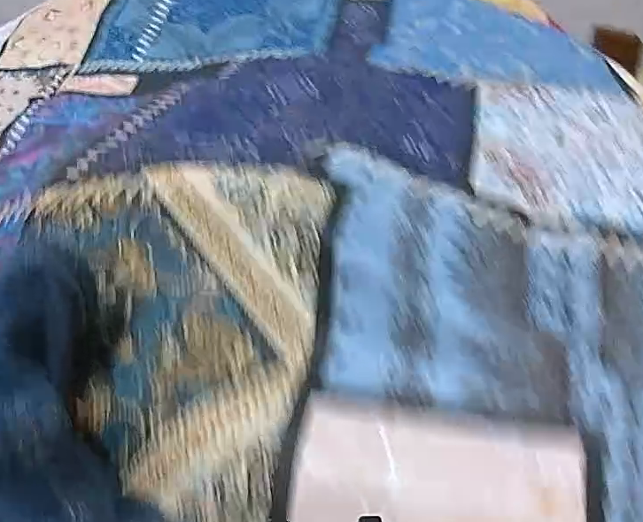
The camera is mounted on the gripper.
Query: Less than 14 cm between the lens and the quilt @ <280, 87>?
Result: No
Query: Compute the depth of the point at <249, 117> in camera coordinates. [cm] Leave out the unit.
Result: 28.8
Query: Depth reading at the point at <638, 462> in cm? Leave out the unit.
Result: 14.2
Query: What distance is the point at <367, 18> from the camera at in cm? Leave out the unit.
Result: 48.1
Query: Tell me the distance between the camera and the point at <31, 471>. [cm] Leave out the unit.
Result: 14.9
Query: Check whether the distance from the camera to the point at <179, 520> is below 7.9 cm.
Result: No
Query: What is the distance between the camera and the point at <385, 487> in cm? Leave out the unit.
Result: 15.1
